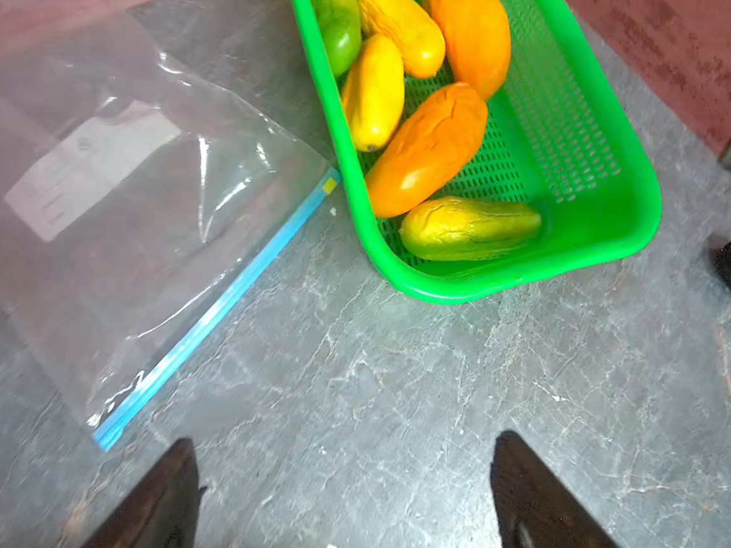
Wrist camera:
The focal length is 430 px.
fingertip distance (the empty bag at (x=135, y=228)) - 310 millimetres
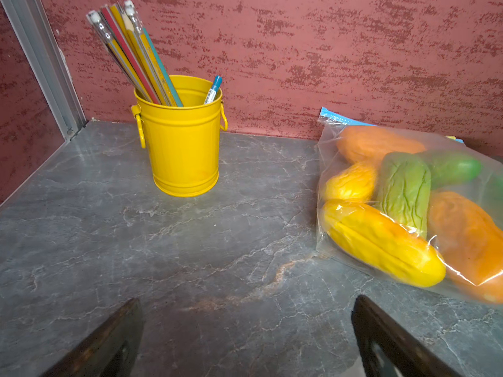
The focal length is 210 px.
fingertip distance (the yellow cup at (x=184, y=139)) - 180 millimetres
